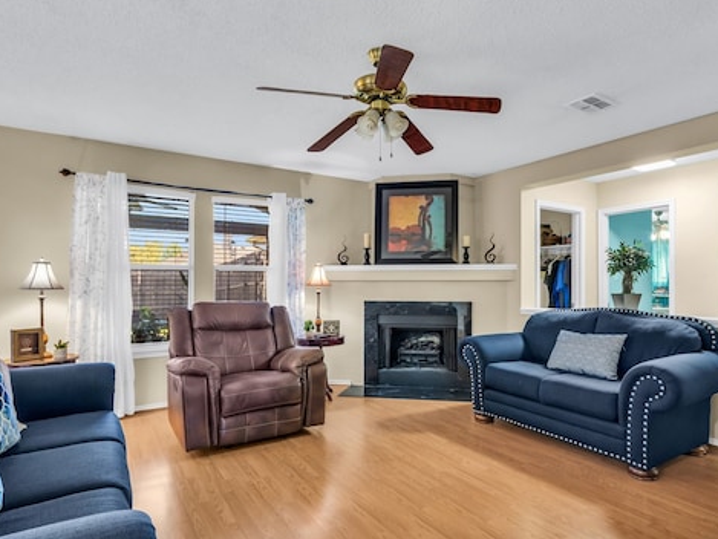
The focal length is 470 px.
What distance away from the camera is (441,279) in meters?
5.15

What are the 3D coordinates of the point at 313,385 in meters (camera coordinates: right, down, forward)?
(-0.35, 0.92, 3.73)

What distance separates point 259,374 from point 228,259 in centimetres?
167

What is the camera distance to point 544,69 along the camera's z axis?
2674mm

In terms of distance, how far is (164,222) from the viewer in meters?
4.77

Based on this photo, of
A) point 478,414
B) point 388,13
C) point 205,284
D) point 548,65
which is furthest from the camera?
point 205,284

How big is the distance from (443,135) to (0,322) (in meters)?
3.90

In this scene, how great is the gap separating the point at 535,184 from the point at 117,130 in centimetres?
386

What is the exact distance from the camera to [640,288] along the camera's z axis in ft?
18.0

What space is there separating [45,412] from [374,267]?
3293 millimetres

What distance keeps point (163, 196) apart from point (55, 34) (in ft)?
7.38

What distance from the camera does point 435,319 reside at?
5.22m

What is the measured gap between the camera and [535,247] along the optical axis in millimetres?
4922

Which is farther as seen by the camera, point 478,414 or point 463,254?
point 463,254

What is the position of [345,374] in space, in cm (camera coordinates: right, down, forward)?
(-14, 123, 548)

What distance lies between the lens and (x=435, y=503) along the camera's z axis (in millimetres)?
2513

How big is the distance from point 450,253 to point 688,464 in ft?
9.86

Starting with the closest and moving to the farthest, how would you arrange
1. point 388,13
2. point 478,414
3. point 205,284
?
point 388,13, point 478,414, point 205,284

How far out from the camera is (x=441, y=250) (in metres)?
5.24

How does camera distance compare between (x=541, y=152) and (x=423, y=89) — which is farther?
(x=541, y=152)

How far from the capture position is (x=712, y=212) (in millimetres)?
4418

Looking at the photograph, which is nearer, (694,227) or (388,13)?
(388,13)

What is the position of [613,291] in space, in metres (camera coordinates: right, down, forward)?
(3.20, 0.28, 5.56)
